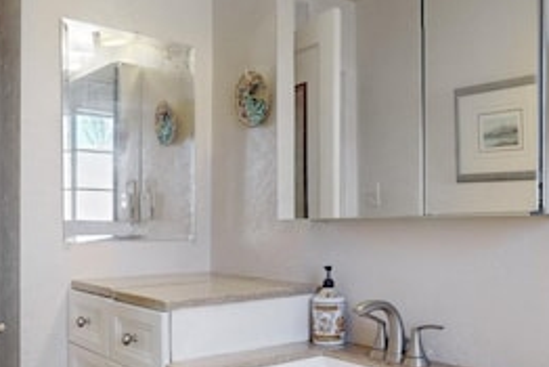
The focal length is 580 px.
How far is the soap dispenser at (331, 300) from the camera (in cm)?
155.5
